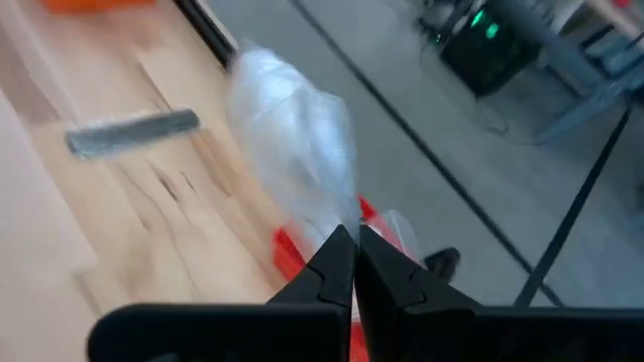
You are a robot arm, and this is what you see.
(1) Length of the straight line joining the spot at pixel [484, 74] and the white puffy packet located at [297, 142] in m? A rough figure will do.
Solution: 2.9 m
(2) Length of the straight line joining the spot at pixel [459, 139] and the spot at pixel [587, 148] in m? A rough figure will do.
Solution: 1.7 m
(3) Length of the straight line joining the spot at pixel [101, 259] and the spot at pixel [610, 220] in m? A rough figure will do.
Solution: 3.3 m
